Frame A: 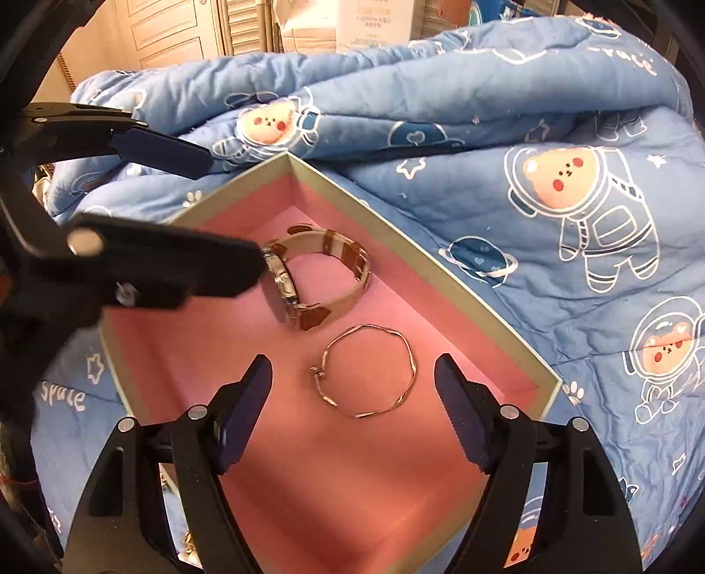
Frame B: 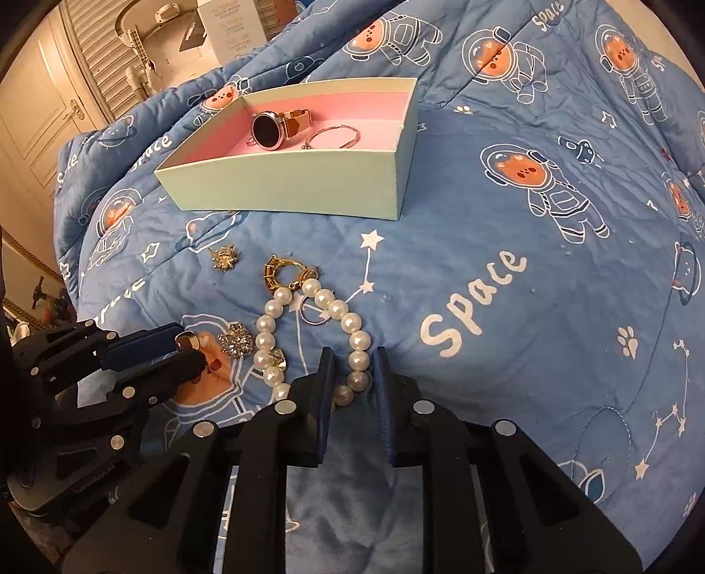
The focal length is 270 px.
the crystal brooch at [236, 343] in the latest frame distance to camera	13.1 cm
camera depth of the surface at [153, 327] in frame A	14.3 cm
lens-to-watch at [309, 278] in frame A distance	16.4 cm
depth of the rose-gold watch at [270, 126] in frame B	21.4 cm
